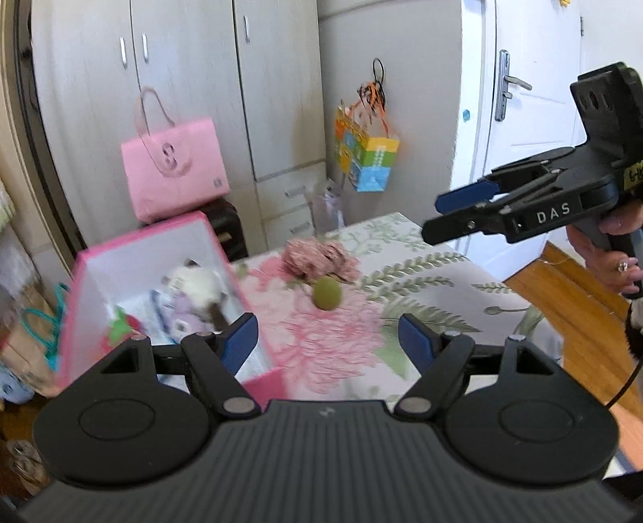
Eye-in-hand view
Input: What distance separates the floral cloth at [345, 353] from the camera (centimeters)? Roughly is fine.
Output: 34 cm.
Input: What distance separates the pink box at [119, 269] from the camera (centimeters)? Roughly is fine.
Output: 37 cm.
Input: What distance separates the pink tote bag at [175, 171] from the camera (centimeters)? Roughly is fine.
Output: 82 cm.
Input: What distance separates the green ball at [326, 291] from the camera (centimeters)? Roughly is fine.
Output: 39 cm.
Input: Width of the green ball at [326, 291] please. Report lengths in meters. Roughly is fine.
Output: 0.04 m.
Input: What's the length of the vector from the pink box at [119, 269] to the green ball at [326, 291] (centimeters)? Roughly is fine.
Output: 31 cm.
